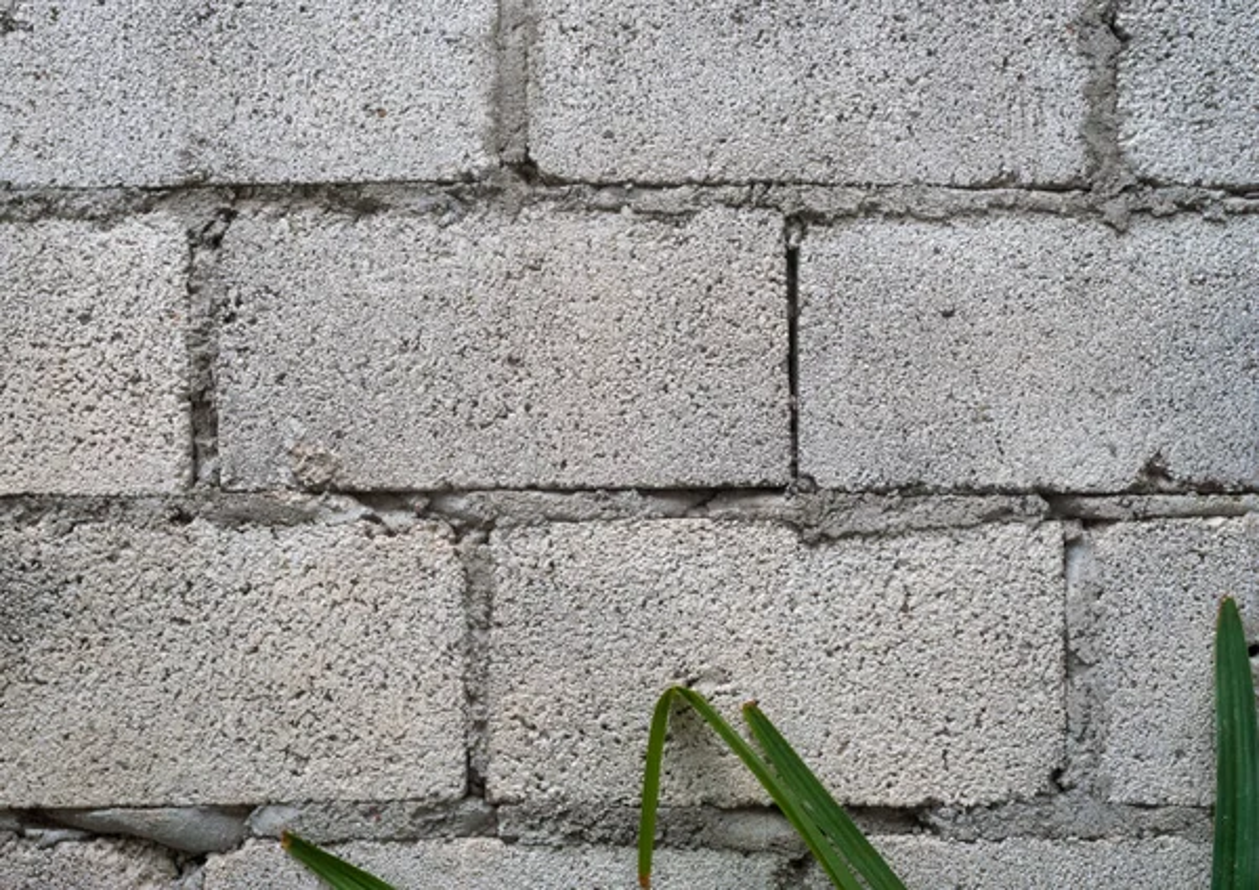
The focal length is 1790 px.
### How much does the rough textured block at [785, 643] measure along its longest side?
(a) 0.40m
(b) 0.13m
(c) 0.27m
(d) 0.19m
(a) 0.40m

